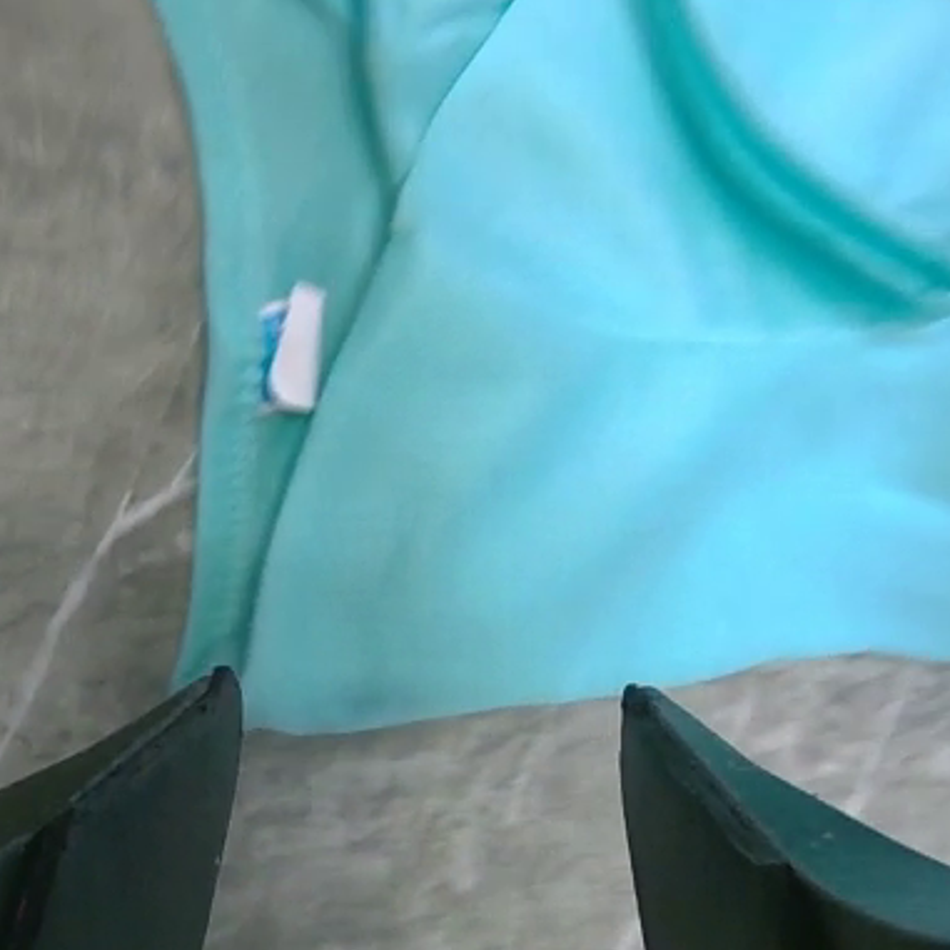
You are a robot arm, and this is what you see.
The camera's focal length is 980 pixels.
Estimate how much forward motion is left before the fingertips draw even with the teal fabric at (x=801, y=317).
roughly 16.7 centimetres
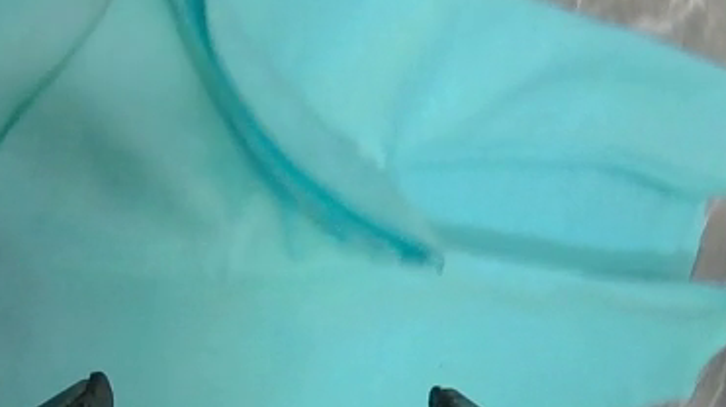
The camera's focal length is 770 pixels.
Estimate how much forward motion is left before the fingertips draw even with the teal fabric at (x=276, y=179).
roughly 13.7 centimetres
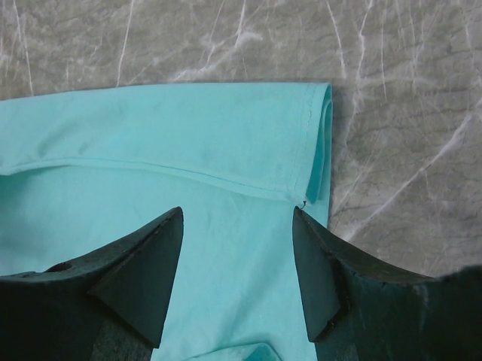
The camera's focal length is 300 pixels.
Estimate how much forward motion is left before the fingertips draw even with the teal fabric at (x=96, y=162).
roughly 12.7 centimetres
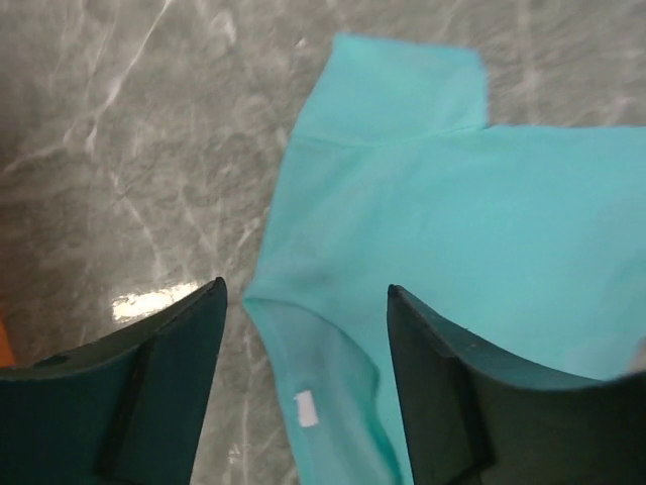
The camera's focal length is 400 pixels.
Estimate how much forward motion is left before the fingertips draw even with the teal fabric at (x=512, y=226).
roughly 17.0 centimetres
